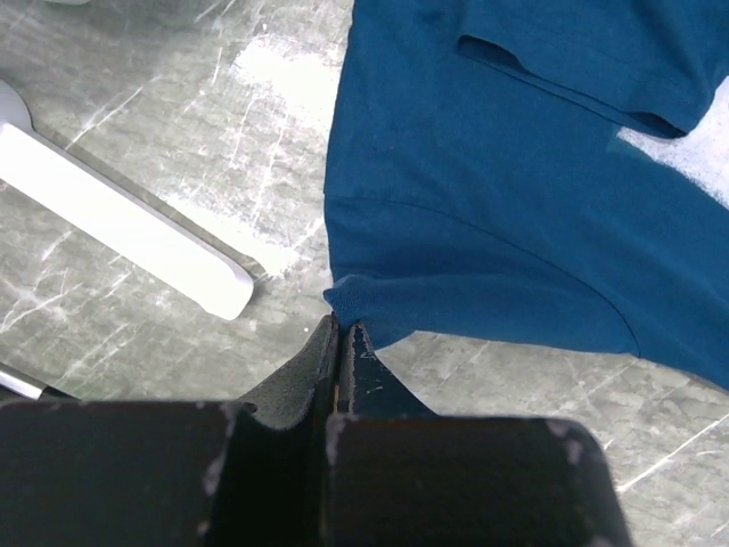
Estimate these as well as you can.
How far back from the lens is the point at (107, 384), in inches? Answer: 11.6in.
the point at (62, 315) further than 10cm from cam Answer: Yes.
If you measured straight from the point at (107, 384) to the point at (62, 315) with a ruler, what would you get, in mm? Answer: 54mm.
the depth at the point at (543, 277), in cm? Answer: 27.8cm.
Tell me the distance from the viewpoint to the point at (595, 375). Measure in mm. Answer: 300mm.
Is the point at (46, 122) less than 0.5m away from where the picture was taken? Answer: Yes.
